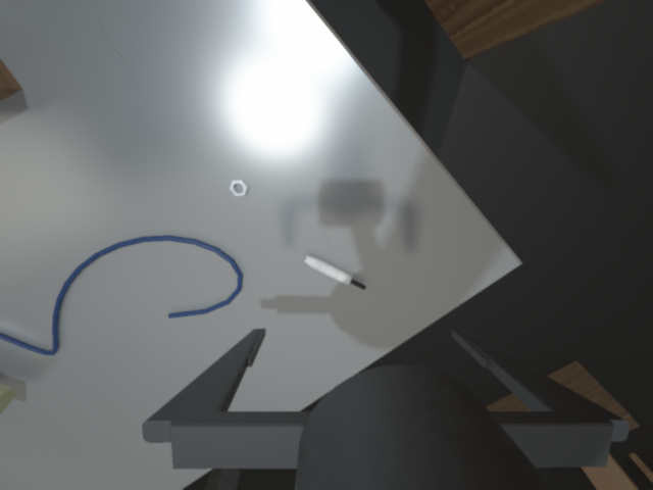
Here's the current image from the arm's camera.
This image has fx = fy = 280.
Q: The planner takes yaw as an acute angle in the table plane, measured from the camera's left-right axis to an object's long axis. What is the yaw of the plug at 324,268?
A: Approx. 29 deg.
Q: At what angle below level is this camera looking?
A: Approx. 65 deg.
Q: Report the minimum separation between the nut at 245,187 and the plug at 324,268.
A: Approx. 6 cm.
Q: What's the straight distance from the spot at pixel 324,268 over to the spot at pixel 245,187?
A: Approx. 8 cm.
